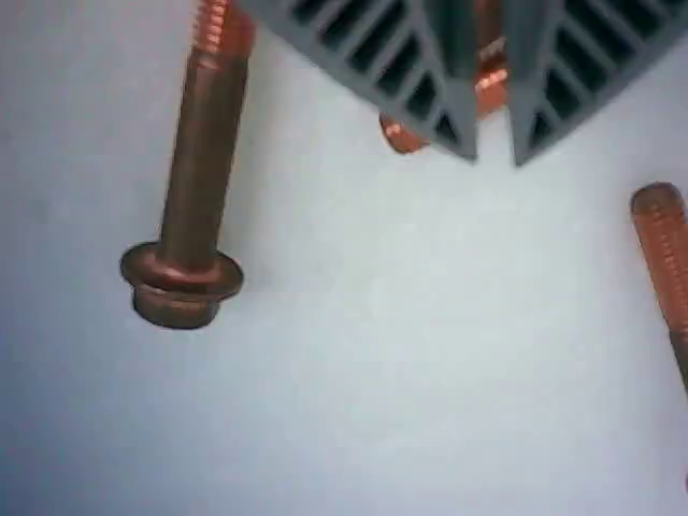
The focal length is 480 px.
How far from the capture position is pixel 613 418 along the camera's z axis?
149 millimetres

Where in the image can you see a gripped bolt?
(490, 77)
